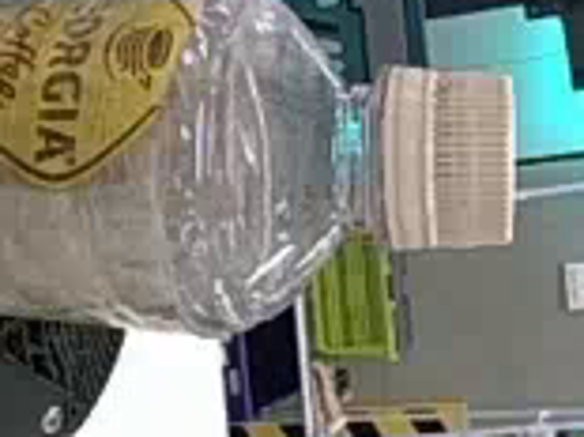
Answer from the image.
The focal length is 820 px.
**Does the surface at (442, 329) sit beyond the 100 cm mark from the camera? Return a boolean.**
True

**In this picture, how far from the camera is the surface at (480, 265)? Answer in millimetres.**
Roughly 2231 mm.

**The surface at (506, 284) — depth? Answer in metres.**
2.21 m, roughly.

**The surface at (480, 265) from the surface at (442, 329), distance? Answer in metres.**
About 0.21 m.

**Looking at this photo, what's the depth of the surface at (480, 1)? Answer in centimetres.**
That's 147 cm.

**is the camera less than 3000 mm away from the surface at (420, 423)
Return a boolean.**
True

